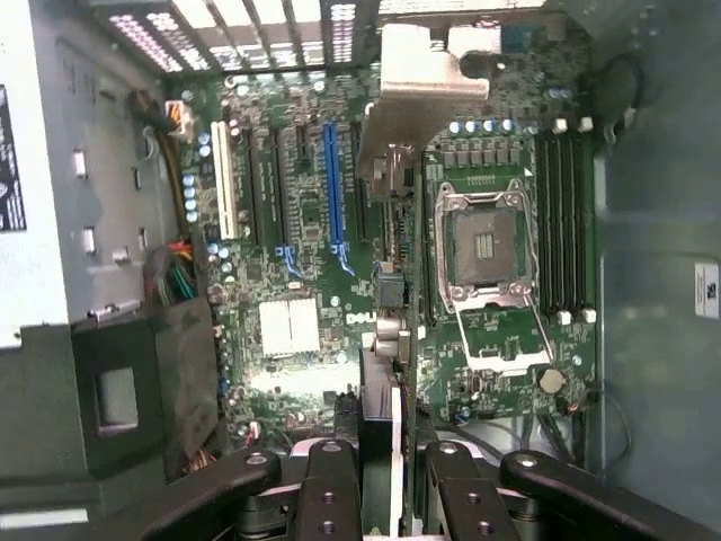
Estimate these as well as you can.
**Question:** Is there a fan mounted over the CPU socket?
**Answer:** No, there is no fan over the CPU socket.

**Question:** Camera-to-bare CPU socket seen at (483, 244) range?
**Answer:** 13.8 inches

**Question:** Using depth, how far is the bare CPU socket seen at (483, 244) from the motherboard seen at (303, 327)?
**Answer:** 6.1 inches

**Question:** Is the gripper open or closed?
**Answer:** The gripper is closed around a card.

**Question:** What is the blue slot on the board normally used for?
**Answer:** Plugging in an expansion card

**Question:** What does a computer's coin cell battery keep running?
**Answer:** The real-time clock

